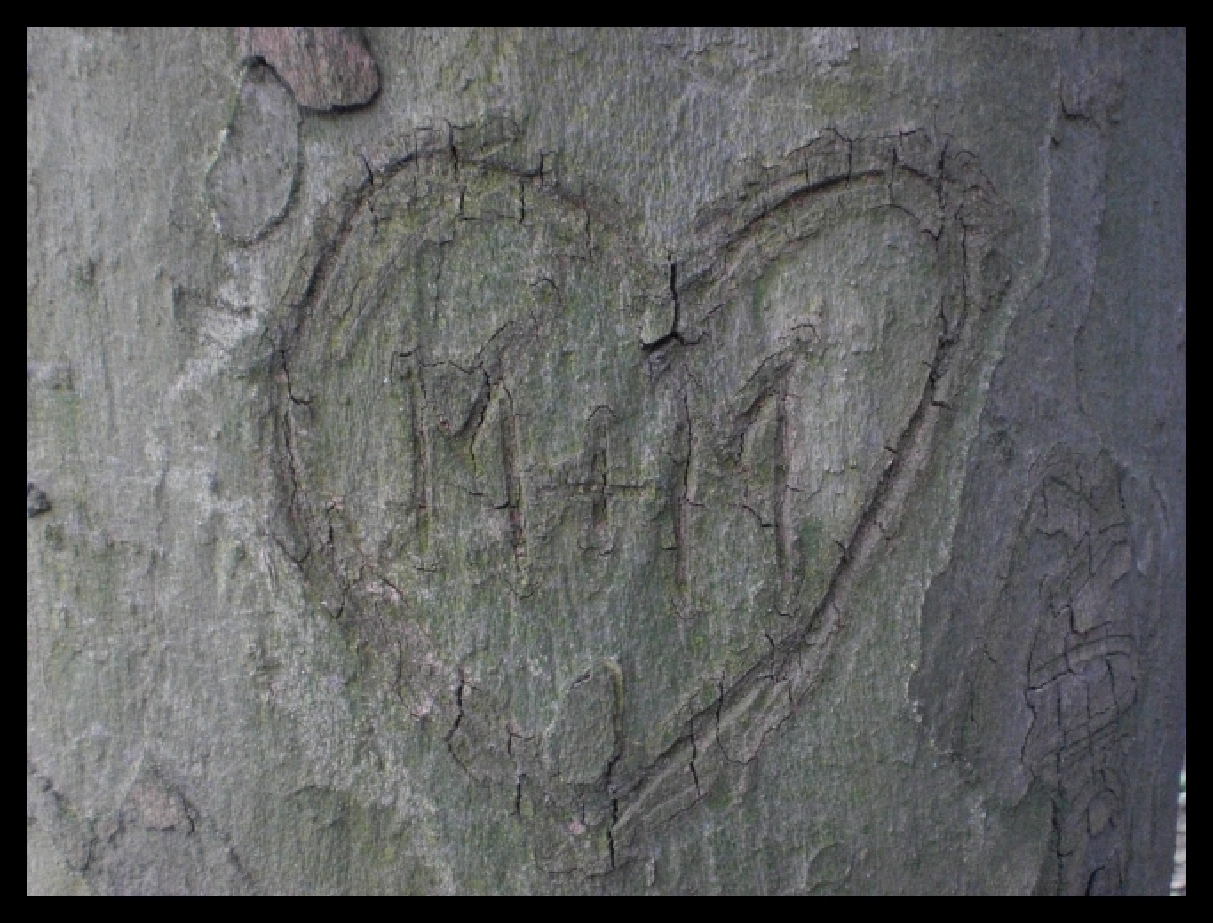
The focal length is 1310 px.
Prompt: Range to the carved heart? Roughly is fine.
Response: 425 mm

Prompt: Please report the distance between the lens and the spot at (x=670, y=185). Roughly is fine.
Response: 417 mm

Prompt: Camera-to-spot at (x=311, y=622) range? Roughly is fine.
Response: 429 mm

